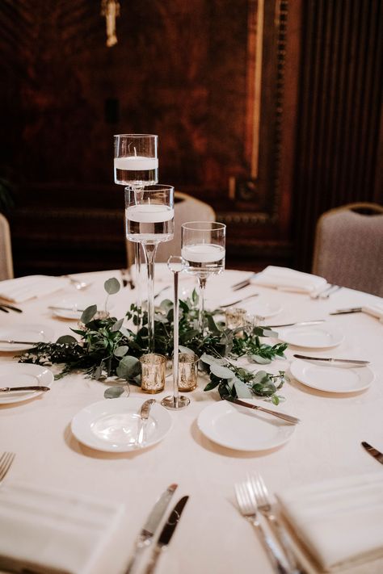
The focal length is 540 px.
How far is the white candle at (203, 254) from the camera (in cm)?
122.9
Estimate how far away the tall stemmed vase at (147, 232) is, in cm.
127.9
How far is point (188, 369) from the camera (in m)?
1.229
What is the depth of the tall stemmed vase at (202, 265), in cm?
124.0
